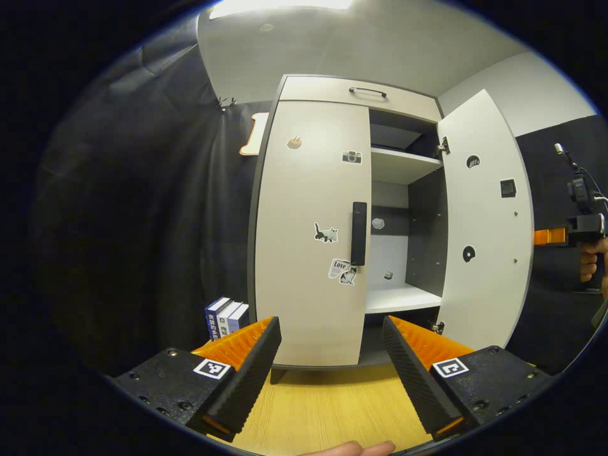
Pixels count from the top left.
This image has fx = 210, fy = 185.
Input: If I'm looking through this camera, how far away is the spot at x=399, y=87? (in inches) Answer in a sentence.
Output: Measured from the camera, the spot at x=399, y=87 is 17.8 in away.
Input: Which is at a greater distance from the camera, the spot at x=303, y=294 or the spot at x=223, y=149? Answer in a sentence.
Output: Comparing how far the spot at x=303, y=294 and the spot at x=223, y=149 are from the camera, the farther is the spot at x=223, y=149.
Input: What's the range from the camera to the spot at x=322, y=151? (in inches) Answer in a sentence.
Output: Looking through the camera, the spot at x=322, y=151 is about 16.9 in away.
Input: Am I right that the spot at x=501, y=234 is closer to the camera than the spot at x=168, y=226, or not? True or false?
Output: True.
